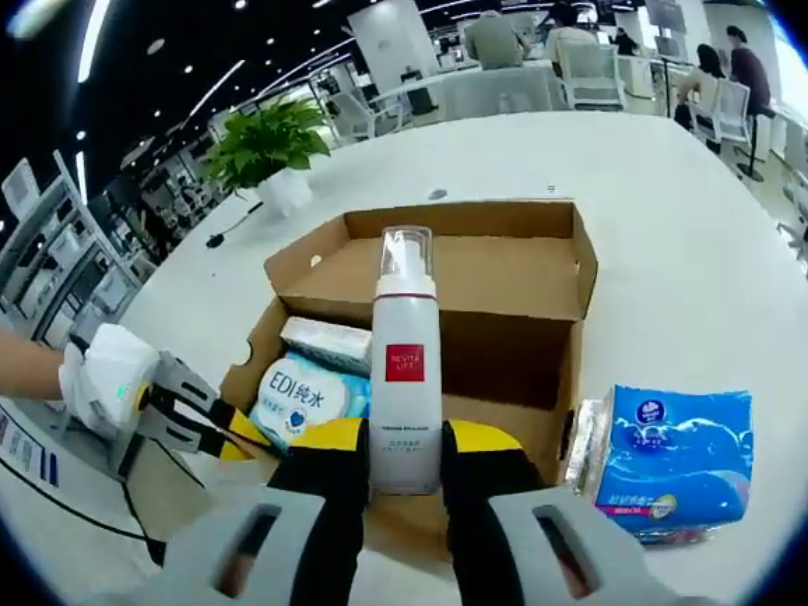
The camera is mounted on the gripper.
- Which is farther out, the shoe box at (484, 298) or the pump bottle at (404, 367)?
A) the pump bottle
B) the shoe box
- B
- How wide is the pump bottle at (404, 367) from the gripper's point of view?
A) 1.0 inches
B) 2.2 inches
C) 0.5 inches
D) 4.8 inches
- A
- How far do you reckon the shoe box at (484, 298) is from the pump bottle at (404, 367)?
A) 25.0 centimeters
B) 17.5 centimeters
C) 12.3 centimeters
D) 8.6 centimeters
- C
